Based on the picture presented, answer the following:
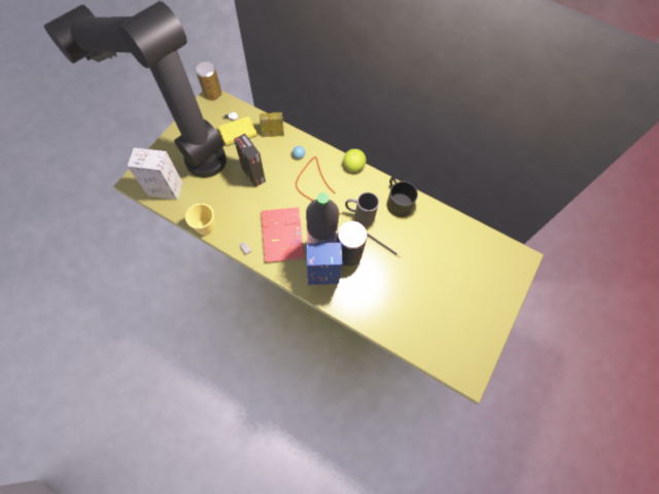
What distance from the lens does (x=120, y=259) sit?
2.163 metres

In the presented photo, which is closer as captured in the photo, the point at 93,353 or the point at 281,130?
the point at 281,130

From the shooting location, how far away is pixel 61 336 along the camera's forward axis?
79.12 inches

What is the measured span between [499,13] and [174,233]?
174.3cm

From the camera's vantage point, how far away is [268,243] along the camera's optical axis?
134.3 cm

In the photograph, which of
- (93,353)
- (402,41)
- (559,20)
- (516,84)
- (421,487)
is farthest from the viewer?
(93,353)

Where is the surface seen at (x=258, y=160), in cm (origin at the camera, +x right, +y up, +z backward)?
(-21.2, 26.1, -131.8)

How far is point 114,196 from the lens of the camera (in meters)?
2.301

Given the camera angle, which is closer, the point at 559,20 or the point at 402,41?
the point at 559,20

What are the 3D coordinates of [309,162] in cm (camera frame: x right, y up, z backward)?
(-6.7, 28.5, -147.1)

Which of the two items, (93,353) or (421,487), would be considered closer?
(421,487)

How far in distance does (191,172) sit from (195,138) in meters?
0.167

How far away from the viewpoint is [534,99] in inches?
47.32

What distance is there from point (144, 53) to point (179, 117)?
0.250 meters

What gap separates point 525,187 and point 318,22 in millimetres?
876

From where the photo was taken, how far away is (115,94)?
2.564 m

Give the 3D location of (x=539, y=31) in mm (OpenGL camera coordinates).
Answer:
(500, 515, -1047)

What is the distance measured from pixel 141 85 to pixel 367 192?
6.350ft

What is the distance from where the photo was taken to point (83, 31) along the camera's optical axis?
1.079 metres

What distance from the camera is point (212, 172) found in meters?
1.422

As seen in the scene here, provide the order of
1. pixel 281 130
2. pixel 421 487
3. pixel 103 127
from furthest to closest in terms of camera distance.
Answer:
pixel 103 127 > pixel 421 487 > pixel 281 130

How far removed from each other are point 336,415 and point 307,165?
110.4 centimetres

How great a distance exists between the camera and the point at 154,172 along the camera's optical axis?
126.4cm
